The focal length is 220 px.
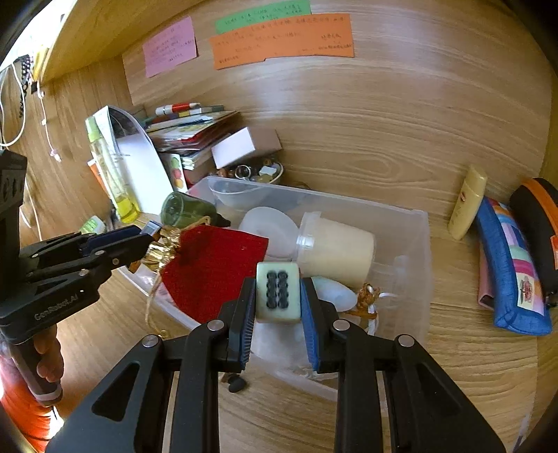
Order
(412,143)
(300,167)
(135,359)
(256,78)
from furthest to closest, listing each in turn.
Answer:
(300,167)
(256,78)
(412,143)
(135,359)

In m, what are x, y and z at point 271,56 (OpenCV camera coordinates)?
(-0.005, -0.235, 0.219)

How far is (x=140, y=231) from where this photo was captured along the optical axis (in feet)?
0.54

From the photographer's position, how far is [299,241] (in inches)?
6.74

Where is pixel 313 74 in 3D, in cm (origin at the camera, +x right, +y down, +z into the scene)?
(4.8, -20.1, 22.0)

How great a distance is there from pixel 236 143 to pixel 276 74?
115 mm

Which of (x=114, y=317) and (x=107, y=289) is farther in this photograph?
(x=107, y=289)

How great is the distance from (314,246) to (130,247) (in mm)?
140

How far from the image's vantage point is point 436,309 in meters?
0.16

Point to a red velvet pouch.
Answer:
(216, 268)

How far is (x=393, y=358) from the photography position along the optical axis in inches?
2.34

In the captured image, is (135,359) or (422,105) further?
(422,105)

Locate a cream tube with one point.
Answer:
[467,202]

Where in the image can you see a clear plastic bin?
[412,237]

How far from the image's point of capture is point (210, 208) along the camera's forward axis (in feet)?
0.75

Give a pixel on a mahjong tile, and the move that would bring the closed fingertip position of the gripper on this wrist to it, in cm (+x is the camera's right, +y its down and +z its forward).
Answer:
[278, 296], offset (0.0, -0.2, -1.8)

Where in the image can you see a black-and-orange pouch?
(537, 223)

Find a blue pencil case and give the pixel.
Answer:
(513,279)

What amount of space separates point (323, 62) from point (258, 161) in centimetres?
16.6

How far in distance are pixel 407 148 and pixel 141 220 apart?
0.45 m

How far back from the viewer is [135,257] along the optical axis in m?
0.13

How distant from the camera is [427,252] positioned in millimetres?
126

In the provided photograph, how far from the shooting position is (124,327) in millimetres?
186
